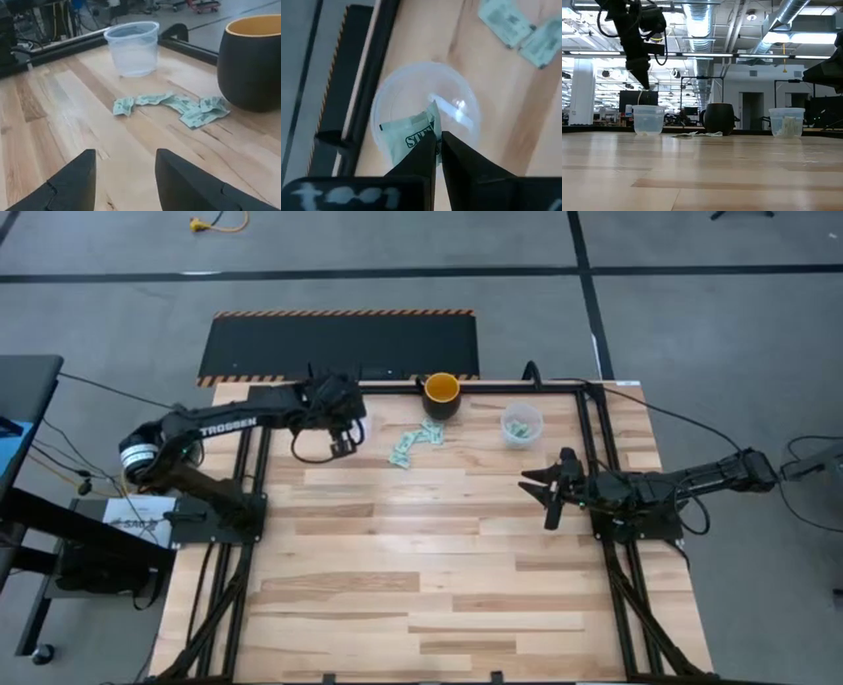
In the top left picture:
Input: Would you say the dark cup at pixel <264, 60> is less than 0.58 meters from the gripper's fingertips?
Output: Yes
